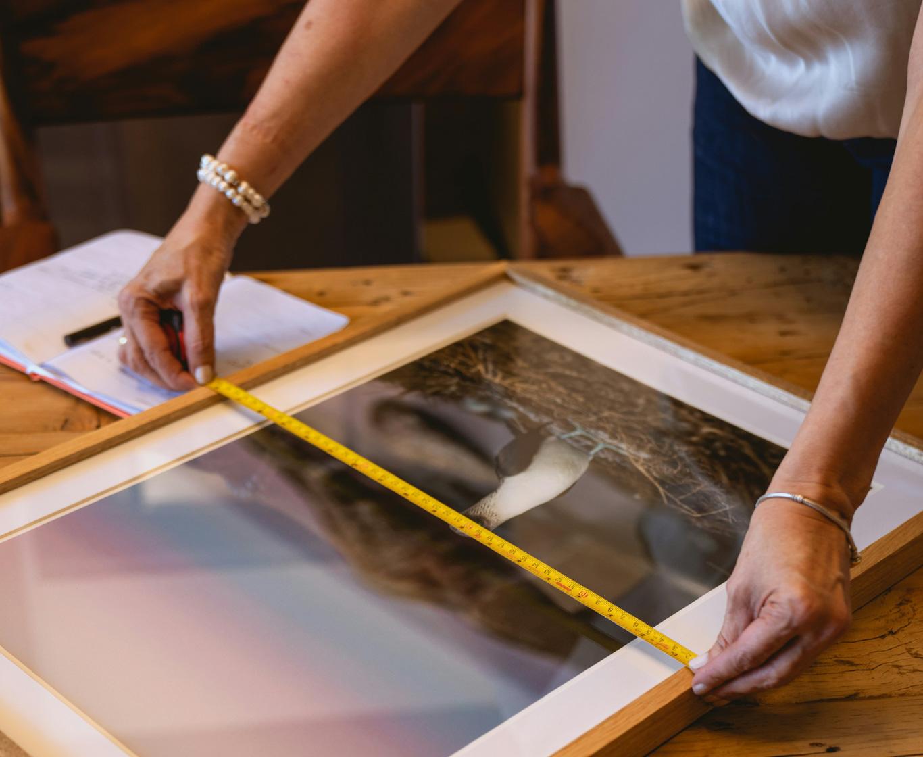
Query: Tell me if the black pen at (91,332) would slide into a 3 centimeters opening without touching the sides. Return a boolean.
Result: True
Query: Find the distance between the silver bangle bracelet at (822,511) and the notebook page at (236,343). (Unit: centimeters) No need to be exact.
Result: ~51 centimeters
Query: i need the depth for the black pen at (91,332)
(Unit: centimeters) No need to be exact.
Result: Estimated at 123 centimeters.
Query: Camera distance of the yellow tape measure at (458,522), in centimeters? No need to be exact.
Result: About 99 centimeters from the camera.
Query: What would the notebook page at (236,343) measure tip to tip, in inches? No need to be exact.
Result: Approximately 9 inches.
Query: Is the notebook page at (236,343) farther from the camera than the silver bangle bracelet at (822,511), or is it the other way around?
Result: The notebook page lies farther out.
